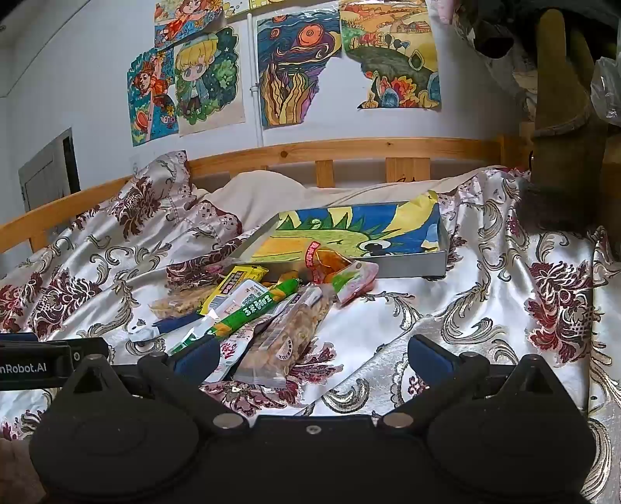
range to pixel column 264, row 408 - 0.225m
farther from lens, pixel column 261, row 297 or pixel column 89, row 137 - Pixel column 89, row 137
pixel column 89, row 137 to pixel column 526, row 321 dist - 1.563m
